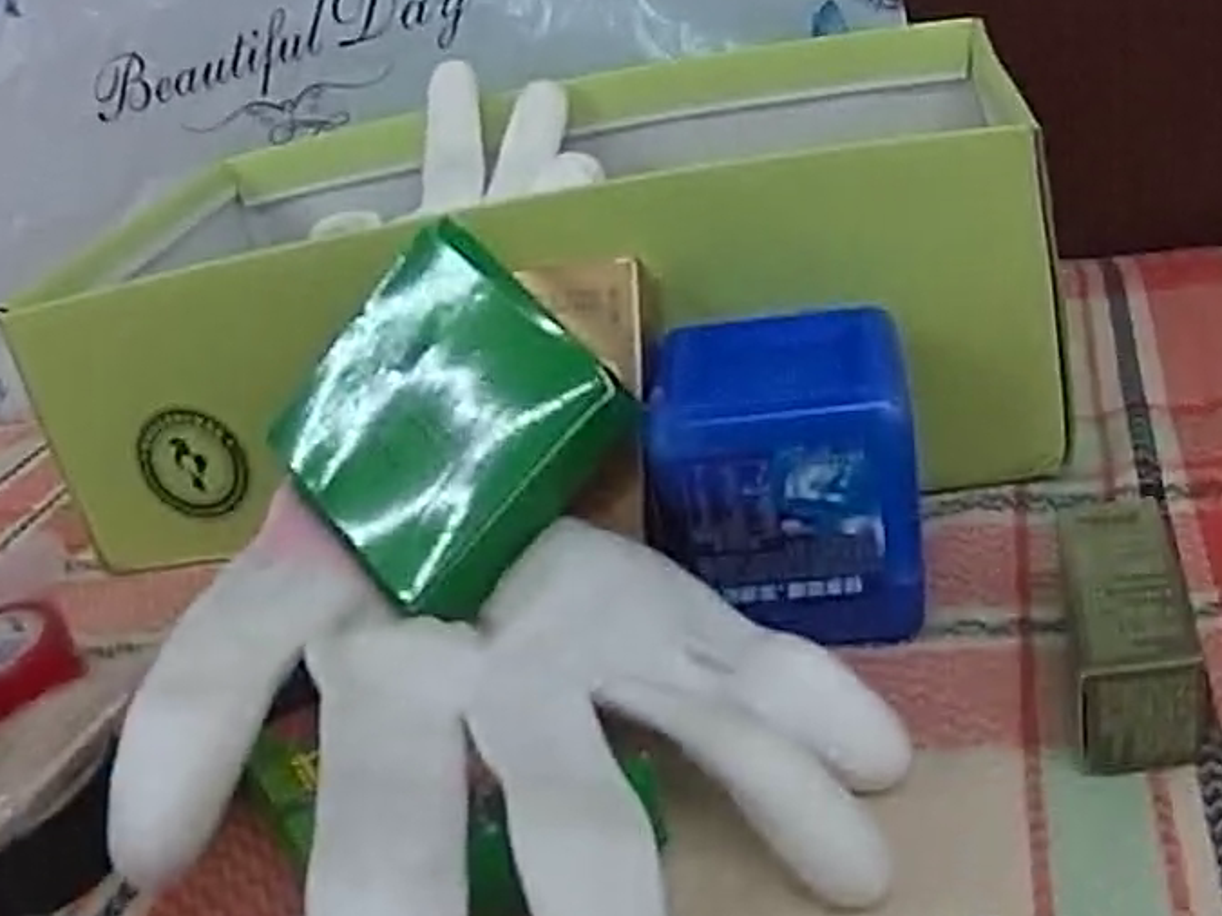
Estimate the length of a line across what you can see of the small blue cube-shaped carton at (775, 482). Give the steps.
True span ≈ 5.4 cm
Opposite edges: (652, 495), (917, 468)
Span in the image = √((917 − 652)² + (495 − 468)²) = 266 px
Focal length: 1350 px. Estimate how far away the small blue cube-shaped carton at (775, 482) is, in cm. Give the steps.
Depth = focal length × true span / span in the image = 1350 × 5.4 / 266 = 27.4 cm
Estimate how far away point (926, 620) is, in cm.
28.1
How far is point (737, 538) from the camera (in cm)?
27.2
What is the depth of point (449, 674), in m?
0.232
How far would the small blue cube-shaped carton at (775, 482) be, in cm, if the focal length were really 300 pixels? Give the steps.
Depth = focal length × true span / span in the image = 300 × 5.4 / 266 = 6.1 cm
